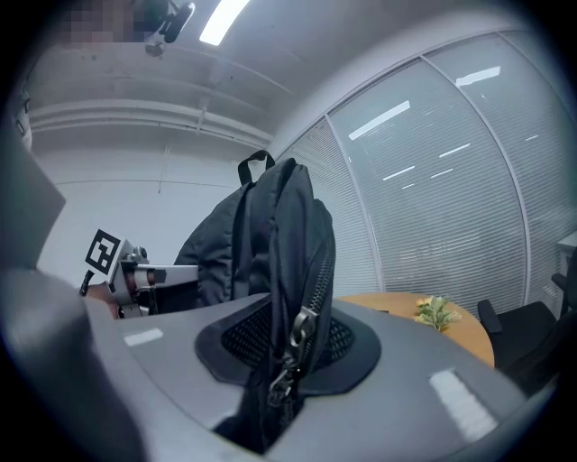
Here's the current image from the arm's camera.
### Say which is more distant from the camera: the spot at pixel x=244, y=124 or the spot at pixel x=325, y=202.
The spot at pixel x=244, y=124

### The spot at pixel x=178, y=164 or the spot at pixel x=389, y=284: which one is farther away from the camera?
The spot at pixel x=178, y=164

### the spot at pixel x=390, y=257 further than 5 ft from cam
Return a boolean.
False

